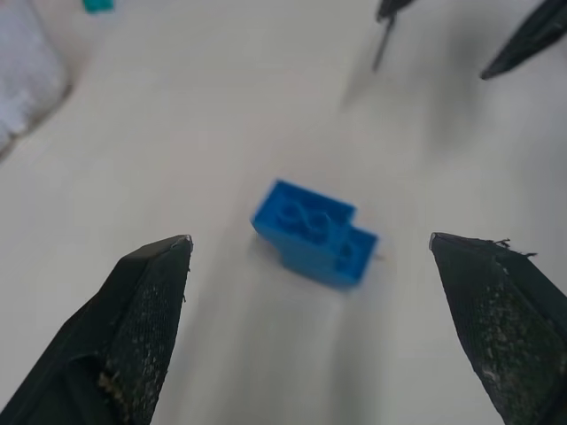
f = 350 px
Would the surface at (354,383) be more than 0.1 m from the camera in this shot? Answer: yep
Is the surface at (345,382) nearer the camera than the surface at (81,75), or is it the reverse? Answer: the surface at (345,382)
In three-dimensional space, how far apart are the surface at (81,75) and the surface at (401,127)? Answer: 0.297 m
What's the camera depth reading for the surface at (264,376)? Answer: 0.167 m
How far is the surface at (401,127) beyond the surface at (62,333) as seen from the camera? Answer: 0.197 m
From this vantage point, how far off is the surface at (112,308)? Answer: 0.063 m
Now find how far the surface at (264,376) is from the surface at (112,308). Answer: 0.122 m
